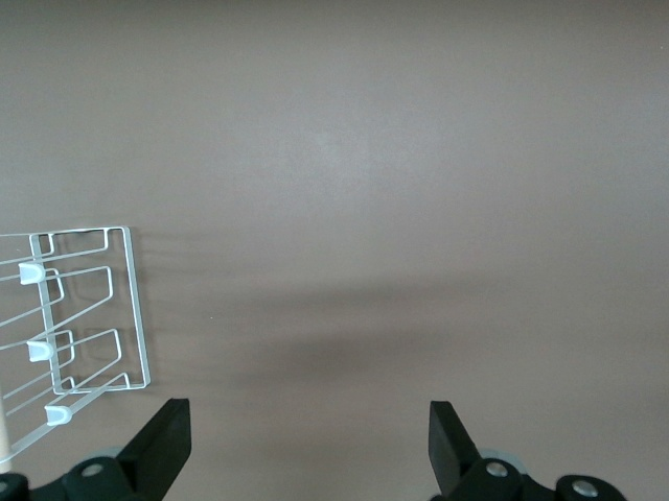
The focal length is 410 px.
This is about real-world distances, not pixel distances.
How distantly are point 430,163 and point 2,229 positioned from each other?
0.58 m

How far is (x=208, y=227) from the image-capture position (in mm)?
539

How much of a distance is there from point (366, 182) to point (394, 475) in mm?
412

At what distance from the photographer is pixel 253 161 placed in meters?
0.53

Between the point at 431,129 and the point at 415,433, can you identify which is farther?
the point at 415,433

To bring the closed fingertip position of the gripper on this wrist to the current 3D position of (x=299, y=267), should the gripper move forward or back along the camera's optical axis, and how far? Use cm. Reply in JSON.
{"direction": "forward", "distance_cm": 37.7}

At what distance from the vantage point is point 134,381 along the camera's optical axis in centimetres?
56.6

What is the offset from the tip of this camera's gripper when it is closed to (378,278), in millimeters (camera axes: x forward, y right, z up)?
(376, 65, 31)

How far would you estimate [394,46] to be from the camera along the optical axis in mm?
507

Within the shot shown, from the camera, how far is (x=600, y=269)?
1.741ft

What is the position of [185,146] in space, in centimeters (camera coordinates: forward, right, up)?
(52.8, -19.9, 14.2)

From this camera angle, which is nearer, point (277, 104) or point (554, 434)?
point (277, 104)

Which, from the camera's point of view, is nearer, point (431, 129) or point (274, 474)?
point (431, 129)

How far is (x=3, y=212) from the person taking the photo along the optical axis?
0.55 metres

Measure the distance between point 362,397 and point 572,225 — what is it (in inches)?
14.22

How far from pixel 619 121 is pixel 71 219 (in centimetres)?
72.8

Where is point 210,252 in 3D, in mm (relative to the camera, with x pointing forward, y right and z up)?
(543, -170, 4)

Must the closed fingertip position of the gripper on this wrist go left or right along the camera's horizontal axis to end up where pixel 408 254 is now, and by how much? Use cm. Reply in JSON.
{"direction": "right", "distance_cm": 10.3}

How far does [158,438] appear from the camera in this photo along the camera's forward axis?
0.404 feet

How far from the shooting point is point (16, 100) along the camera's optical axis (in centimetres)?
52.8

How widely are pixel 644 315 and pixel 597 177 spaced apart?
0.20m

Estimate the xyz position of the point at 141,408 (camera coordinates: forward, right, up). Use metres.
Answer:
(0.570, -0.278, -0.218)

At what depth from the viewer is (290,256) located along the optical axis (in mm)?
540

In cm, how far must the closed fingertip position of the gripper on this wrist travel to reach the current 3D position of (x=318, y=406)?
42.5

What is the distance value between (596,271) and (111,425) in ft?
2.31
